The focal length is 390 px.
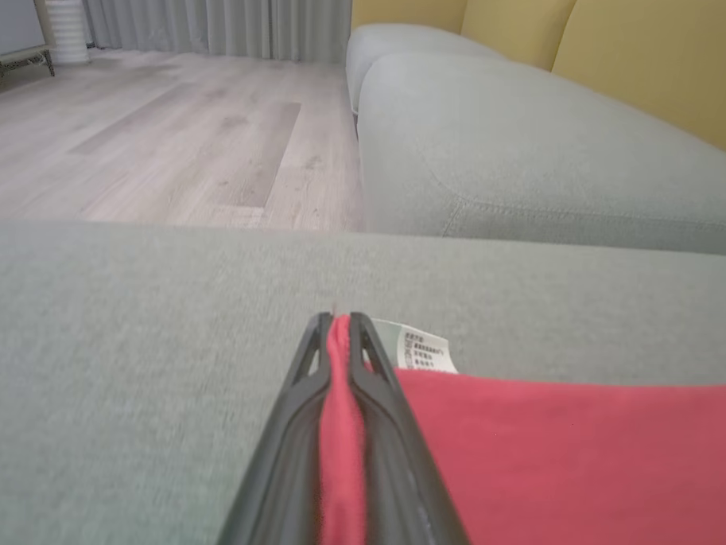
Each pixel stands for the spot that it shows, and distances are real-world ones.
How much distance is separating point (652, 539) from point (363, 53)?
1.726 metres

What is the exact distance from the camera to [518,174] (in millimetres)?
462

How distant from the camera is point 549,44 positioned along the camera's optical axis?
1.368 m

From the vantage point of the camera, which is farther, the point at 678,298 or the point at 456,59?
the point at 456,59

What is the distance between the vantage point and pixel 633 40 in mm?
973

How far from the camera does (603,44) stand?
108.4 centimetres

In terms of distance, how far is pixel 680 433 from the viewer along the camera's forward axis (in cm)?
13.8

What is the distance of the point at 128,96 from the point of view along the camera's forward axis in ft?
6.124

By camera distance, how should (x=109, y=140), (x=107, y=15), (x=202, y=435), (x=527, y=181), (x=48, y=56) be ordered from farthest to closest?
(x=107, y=15) → (x=48, y=56) → (x=109, y=140) → (x=527, y=181) → (x=202, y=435)

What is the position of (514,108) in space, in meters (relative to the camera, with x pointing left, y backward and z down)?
(-0.244, -0.659, -0.265)

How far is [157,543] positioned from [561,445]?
0.128 m

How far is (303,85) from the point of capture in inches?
94.47

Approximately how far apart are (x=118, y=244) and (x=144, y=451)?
15.4 centimetres

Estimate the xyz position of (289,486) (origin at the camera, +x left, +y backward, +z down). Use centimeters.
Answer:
(1.1, -5.8, 3.3)

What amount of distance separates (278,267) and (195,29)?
356.1 cm

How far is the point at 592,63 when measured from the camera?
1.126m

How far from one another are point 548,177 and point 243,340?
1.370 ft

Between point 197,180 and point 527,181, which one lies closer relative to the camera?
point 527,181

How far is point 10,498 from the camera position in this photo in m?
0.102

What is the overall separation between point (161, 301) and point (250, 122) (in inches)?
66.49

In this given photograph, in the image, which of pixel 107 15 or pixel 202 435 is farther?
pixel 107 15

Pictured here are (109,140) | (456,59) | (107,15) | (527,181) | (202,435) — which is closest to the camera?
(202,435)

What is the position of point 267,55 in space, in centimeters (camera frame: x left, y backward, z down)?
(75.4, -311.0, -171.3)
